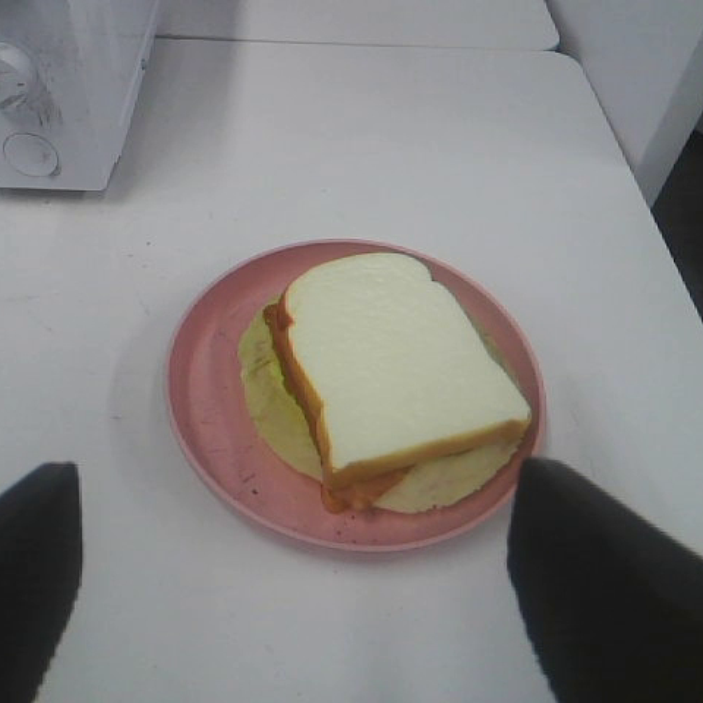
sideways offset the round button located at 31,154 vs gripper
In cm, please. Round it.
I'd say 17 cm left.

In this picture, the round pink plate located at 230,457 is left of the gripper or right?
Pretty sure it's left.

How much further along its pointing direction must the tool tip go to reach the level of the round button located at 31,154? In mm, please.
Looks like 401 mm.

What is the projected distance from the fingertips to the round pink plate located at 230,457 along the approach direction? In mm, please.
The round pink plate located at 230,457: 241 mm.

